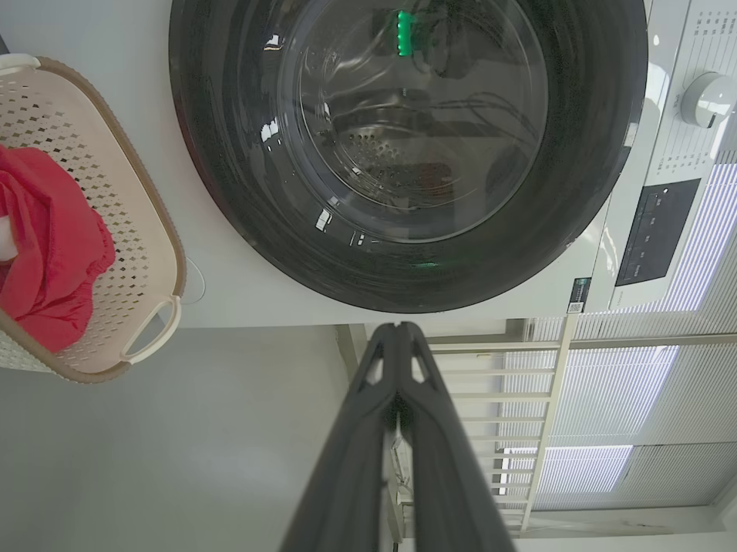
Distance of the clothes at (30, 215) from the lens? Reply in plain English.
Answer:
It's roughly 0.380 meters from the lens.
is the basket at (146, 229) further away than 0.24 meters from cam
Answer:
Yes.
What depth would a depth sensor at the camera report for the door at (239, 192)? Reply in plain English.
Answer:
Roughly 0.477 meters.
